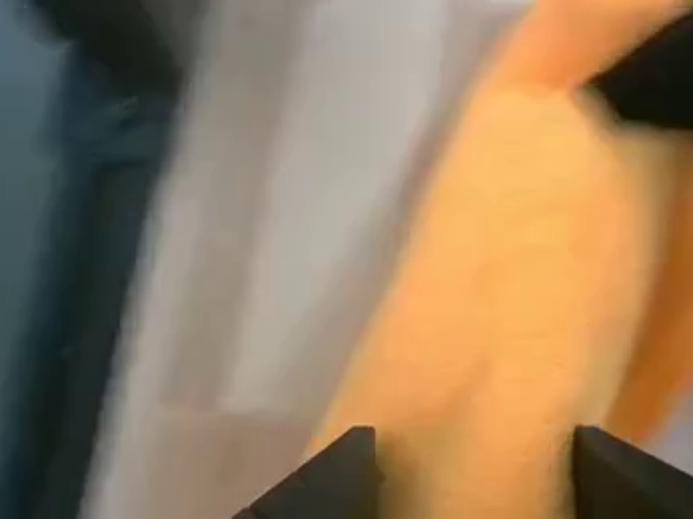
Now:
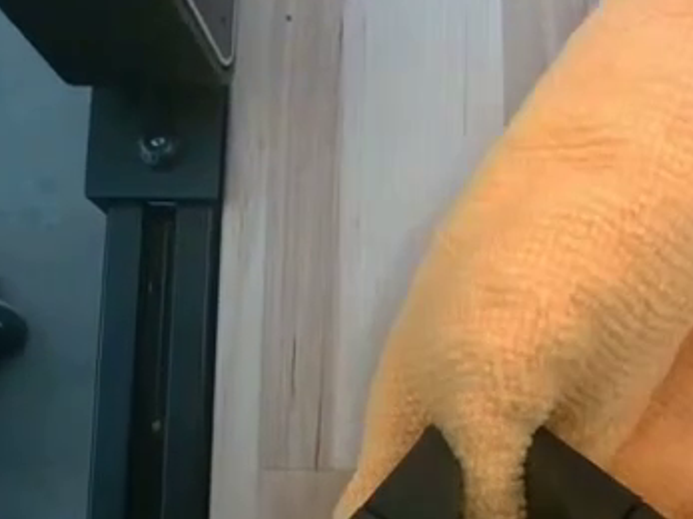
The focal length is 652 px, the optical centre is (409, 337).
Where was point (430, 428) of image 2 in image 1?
on the gripper
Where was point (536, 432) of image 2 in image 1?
on the gripper
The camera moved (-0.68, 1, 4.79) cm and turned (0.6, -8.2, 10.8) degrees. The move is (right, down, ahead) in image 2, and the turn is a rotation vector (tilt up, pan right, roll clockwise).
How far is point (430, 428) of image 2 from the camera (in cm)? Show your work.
In image 1: it moves with the camera, so can't triangulate
Depth ≈ 9.8 cm
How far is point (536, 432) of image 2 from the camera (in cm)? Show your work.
In image 1: it moves with the camera, so can't triangulate
Depth ≈ 9.6 cm
